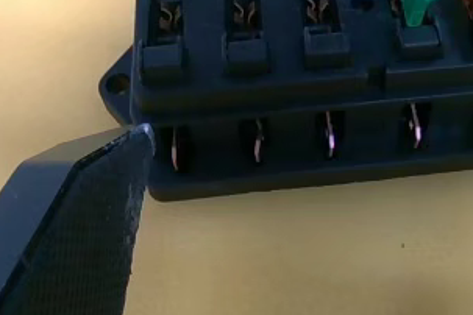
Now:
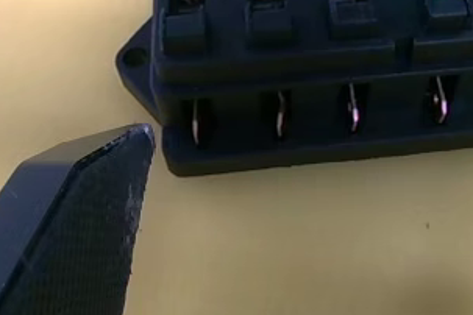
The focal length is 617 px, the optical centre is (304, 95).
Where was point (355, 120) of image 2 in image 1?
[331, 147]
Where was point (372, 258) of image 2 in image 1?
[351, 277]
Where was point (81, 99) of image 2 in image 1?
[64, 123]
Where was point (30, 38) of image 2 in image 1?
[13, 64]
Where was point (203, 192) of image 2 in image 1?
[185, 214]
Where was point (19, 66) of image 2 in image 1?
[3, 92]
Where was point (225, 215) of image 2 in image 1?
[206, 237]
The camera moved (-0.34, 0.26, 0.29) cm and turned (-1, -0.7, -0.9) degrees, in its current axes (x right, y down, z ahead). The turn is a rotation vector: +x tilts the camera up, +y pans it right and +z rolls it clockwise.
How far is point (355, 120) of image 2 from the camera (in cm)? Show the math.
Same point in image 1: (331, 147)
Lens distortion: small
Corrected for the turn = (331, 147) rotated by (1, 0.7, 0.9) degrees = (338, 137)
Shift in x = 338 − 355 = -17 px
Pixels from centre = 338 − 304 = 34 px
Depth = (focal length × move right − pixels from centre × move ahead) ÷ shift = (617 × (-0.34) − 34 × 0.29) ÷ (-17) = (-209.78 − 9.86) ÷ (-17) = -219.64 ÷ (-17) = 12.9 cm
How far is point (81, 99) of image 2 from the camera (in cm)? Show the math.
Same point in image 1: (64, 123)
Lens distortion: small
Corrected for the turn = (64, 123) rotated by (1, 0.7, 0.9) degrees = (72, 108)
Shift in x = 72 − 81 = -9 px, too small to triangulate
Estimated depth ≈ 15.1 cm
